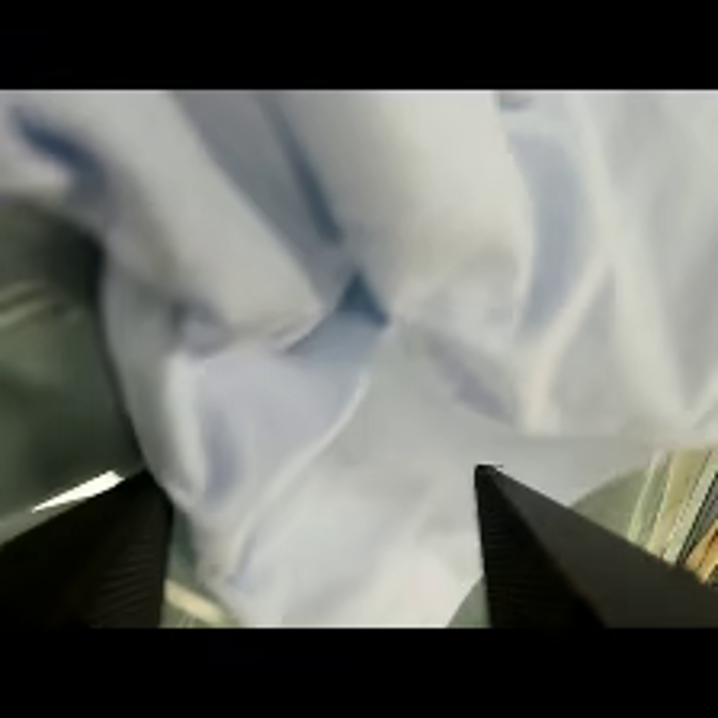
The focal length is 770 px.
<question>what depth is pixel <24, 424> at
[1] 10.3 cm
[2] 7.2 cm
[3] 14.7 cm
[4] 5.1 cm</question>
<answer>[3]</answer>
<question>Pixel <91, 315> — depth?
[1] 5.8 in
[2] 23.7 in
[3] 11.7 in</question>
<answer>[1]</answer>
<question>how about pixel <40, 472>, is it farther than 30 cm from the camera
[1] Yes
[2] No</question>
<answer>[2]</answer>
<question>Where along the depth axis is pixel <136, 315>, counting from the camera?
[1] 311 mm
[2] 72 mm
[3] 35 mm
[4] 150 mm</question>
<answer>[4]</answer>
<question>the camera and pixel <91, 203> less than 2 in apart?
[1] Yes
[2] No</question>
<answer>[2]</answer>
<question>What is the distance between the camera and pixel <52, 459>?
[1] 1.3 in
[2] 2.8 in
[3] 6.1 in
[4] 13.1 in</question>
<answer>[3]</answer>
